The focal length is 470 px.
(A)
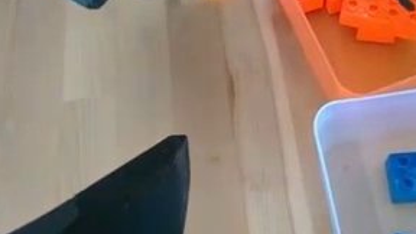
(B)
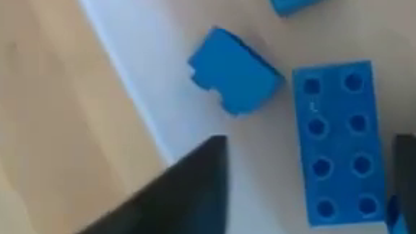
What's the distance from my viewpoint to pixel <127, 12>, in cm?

21.9 cm.

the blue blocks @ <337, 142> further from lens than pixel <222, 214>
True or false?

True.

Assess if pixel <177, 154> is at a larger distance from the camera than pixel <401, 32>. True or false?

True.

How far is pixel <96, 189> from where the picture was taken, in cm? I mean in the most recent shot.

23.1 cm.

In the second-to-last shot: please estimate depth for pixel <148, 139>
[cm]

38.9 cm.

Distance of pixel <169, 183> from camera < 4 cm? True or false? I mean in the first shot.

False.

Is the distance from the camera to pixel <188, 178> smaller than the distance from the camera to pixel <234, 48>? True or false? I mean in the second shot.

True.

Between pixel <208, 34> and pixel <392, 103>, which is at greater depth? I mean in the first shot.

Pixel <208, 34>.

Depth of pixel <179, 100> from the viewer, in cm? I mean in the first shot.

39.8 cm.

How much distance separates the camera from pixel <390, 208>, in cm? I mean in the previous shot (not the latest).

33.2 cm.

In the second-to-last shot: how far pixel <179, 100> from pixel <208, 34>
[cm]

6.9 cm.

